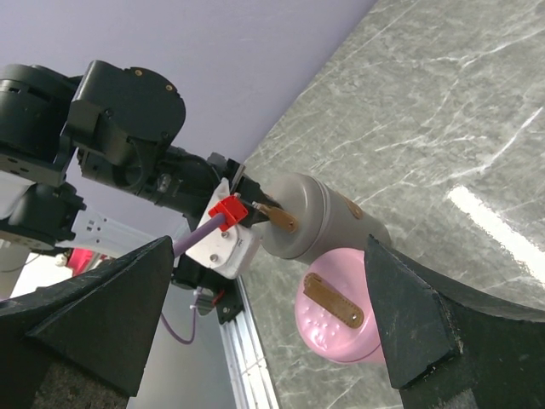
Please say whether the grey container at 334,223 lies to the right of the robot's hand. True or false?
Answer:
true
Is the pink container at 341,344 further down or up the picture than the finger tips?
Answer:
down
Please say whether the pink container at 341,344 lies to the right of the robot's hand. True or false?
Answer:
true
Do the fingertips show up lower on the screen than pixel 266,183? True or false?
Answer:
true
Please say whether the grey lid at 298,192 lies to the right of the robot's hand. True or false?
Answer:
true
